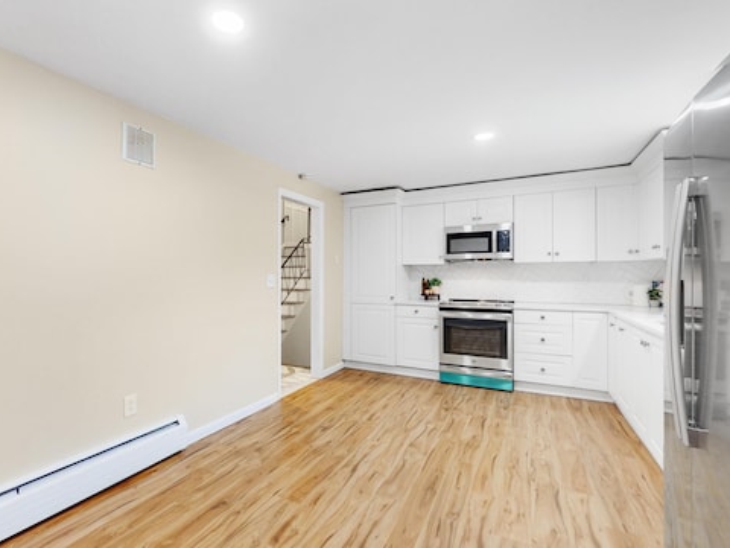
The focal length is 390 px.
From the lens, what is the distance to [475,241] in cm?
474

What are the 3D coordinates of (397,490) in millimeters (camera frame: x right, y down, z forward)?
(182, 1290, 2327)

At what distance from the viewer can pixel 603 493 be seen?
2.39 metres

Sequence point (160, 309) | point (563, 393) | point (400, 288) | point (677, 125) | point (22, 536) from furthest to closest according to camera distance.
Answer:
point (400, 288), point (563, 393), point (160, 309), point (22, 536), point (677, 125)

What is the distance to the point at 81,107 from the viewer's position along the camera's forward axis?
2.14m

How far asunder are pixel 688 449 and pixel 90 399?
8.96 feet

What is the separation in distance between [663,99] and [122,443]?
409 cm

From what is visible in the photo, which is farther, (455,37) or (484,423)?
(484,423)

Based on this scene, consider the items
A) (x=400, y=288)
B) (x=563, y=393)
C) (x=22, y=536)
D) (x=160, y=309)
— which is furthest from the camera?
(x=400, y=288)

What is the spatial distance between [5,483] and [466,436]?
2935 mm

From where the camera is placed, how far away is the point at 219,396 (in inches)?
123

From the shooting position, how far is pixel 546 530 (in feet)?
6.67

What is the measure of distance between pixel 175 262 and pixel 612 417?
395cm

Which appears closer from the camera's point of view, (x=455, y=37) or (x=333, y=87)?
(x=455, y=37)

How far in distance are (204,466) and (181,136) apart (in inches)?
93.2

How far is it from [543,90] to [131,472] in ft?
11.4

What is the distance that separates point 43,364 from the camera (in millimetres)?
1943

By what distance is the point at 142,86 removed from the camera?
2.21m

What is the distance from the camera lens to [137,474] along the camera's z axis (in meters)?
2.37

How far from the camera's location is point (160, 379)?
2.61m

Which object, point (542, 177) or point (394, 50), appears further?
point (542, 177)

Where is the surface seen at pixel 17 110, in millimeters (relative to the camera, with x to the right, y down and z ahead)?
(-1802, -847, 1845)

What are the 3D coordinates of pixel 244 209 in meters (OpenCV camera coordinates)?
(-1.11, -0.59, 3.41)
